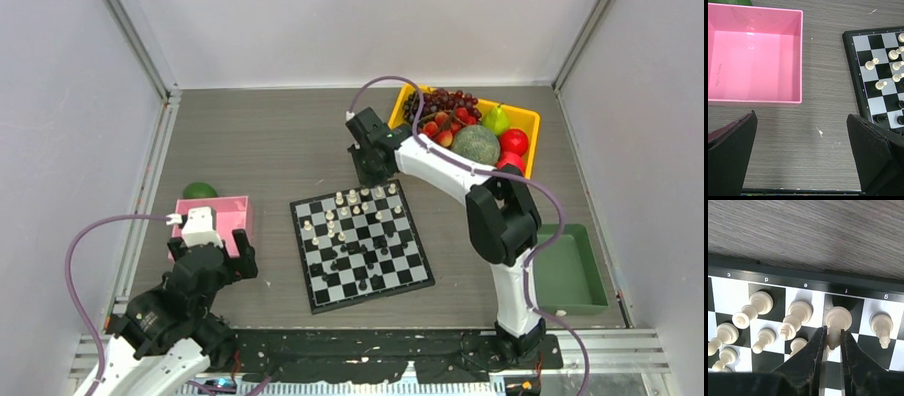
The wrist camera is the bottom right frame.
Input: If I'm looking through this camera, how far away is the surface at <888, 339>? Tell me briefly.
Output: The range from the camera to the surface at <888, 339> is 156 millimetres.
Input: is the surface at <740, 302> further away than 450 millimetres from cam
Output: no
Input: What's the range from the camera to the surface at <879, 241>? Tell me briefly.
Output: The distance between the lens and the surface at <879, 241> is 173 millimetres.
Input: Is the surface at <890, 289> farther from the camera than the surface at <778, 341>?
Output: no
